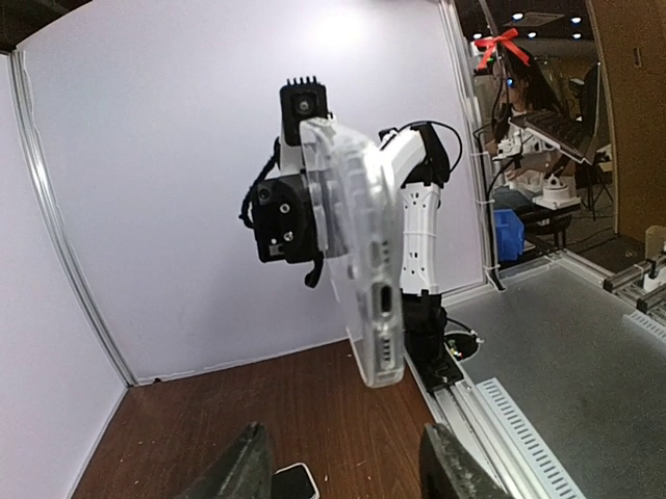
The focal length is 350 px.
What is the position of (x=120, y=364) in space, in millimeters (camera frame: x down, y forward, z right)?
(285, 798, -607)

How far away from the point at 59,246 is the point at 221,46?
62.0cm

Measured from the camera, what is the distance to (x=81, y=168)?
65.6 centimetres

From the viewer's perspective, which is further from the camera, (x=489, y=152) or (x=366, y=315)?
(x=489, y=152)

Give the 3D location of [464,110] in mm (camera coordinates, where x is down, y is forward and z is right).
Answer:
(-334, 704, 273)

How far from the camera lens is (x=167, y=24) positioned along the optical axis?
58.0 cm

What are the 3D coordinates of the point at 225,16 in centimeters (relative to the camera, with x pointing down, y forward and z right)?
(-51.9, 59.3, -24.9)

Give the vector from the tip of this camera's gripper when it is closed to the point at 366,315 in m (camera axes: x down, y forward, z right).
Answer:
(-0.039, -0.004, 0.005)

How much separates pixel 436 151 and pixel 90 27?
2.730 ft

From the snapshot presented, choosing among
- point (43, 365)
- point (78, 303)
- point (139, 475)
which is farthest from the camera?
point (78, 303)

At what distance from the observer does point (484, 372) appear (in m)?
0.568

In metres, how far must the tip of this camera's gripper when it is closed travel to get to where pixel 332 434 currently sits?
0.494

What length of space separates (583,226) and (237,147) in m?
3.258

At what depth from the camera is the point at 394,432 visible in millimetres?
500

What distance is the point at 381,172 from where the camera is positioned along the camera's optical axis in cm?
7.6

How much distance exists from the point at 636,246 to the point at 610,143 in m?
1.021

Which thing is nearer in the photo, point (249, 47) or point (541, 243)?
point (249, 47)

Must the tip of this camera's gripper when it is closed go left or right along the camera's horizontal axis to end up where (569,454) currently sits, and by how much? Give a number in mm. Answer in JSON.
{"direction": "right", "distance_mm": 307}

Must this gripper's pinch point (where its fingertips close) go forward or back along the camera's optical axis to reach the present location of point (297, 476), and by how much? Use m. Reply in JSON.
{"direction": "forward", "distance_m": 0.355}

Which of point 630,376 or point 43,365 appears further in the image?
point 43,365

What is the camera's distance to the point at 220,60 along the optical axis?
626 mm

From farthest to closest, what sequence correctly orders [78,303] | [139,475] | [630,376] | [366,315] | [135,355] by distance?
[135,355] → [78,303] → [139,475] → [630,376] → [366,315]

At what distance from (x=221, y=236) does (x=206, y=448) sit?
44.5 cm

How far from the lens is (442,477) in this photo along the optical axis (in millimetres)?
69

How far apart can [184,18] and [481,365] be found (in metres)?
0.932

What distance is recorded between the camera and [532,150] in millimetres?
746

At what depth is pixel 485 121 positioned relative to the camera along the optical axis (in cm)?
70.2
